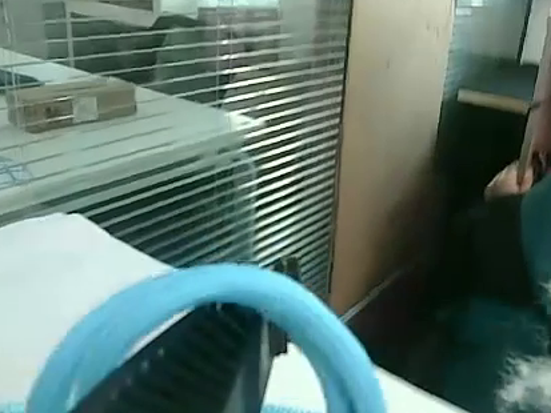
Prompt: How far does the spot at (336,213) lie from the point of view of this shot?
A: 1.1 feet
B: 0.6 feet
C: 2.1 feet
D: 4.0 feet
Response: D: 4.0 feet

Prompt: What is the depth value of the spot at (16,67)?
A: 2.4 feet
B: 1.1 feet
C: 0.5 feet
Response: A: 2.4 feet

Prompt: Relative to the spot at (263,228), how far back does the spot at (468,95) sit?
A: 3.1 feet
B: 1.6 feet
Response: B: 1.6 feet

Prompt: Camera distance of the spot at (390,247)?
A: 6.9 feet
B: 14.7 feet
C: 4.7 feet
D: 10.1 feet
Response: C: 4.7 feet

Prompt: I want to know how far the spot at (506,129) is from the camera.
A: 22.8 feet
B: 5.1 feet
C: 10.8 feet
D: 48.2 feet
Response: B: 5.1 feet

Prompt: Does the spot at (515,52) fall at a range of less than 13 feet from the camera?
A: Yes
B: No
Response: A: Yes

